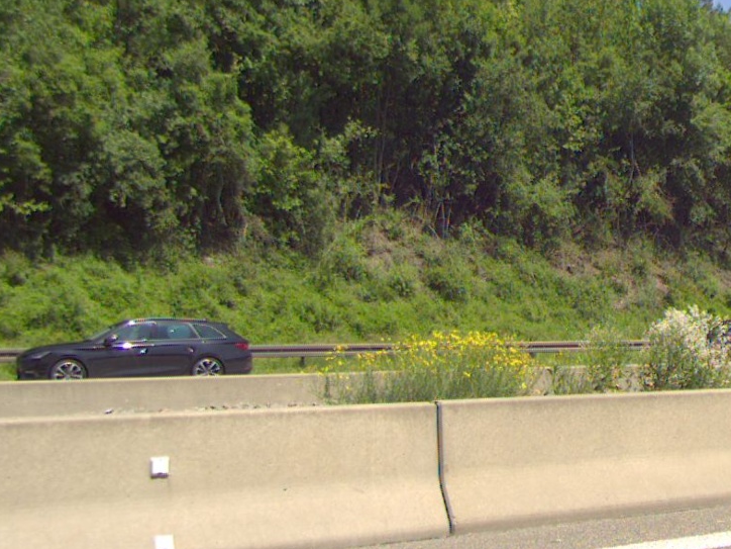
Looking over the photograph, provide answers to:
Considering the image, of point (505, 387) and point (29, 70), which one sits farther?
point (29, 70)

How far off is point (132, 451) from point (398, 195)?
1382 inches

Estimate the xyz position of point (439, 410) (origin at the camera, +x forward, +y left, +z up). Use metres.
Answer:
(6.56, -0.50, -0.86)

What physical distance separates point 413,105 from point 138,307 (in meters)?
15.2

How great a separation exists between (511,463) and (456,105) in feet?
114

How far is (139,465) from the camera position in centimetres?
584

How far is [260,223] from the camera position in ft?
120

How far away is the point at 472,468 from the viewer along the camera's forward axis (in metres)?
6.61

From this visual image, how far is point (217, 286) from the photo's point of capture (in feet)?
107

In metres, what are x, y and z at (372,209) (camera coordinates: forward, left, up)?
(36.91, -0.31, 2.27)

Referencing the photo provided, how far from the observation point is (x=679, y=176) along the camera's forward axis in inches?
1722

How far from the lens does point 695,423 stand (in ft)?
24.1

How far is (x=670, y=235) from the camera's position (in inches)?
1744

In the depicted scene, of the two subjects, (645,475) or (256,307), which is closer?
(645,475)

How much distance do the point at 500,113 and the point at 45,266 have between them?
26.5 meters

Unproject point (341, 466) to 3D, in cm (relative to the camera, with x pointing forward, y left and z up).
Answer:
(623, 13, -114)

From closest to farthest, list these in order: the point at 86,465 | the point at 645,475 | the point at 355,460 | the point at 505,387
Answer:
the point at 86,465 → the point at 355,460 → the point at 645,475 → the point at 505,387

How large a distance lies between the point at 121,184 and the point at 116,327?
5.57 m

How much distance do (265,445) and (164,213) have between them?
27254 mm

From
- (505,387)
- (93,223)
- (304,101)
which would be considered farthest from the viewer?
(304,101)

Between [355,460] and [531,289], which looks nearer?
[355,460]

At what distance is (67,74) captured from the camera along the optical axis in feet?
103

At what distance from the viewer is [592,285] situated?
36.1m
